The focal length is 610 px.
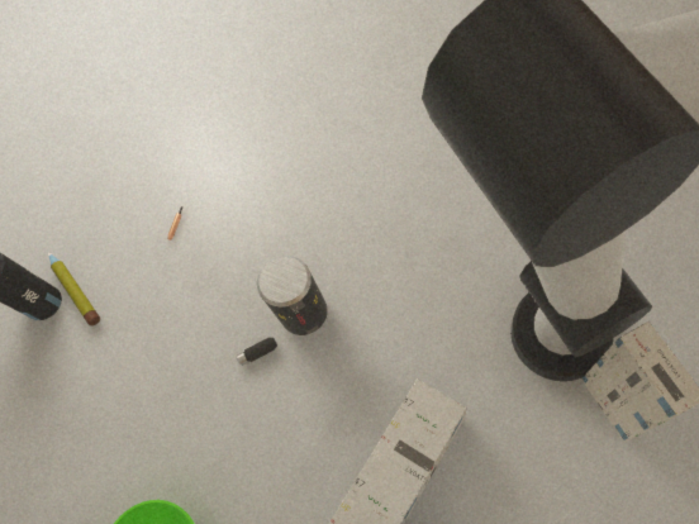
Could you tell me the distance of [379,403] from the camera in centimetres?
78.1

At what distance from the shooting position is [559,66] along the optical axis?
259 millimetres

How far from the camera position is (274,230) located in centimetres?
90.6

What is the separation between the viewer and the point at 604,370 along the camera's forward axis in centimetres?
66.8

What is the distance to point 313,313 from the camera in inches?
30.75

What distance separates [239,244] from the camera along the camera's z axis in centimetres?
90.4

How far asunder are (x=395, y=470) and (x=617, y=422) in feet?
0.893

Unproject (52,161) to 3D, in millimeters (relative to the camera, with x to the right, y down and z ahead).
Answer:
(-469, -159, 1013)

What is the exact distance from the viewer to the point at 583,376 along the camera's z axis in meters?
0.746

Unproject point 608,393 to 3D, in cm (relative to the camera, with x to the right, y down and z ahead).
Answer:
(30.1, 15.2, 69.0)

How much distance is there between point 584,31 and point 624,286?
0.397m

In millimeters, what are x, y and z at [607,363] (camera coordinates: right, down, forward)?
(283, 112, 652)

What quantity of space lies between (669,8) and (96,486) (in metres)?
1.105

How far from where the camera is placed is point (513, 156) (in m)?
0.267

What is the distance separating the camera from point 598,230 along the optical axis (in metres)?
0.296
